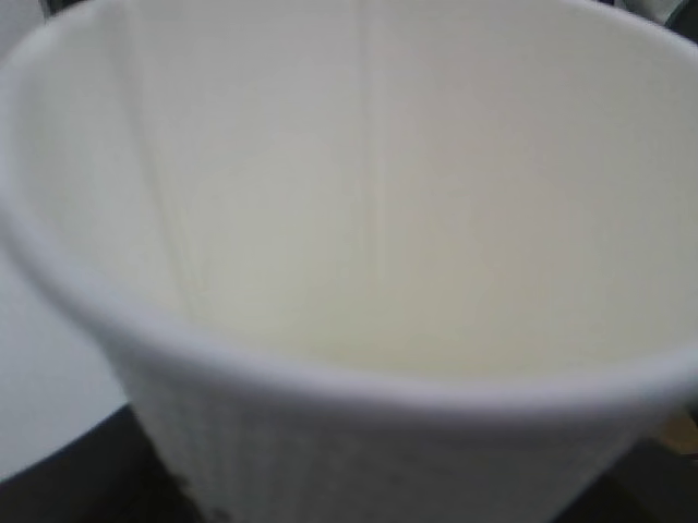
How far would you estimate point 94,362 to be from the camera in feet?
1.05

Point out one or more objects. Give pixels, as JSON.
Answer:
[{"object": "paper cup", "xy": [371, 217]}]

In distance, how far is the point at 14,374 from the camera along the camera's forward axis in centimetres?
30.9

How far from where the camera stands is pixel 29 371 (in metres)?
0.31

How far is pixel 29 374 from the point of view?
0.31m

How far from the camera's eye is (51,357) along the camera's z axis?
0.32 m

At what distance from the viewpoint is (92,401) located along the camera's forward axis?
298mm

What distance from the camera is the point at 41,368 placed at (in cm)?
31.4

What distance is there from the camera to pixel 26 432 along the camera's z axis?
0.926 feet
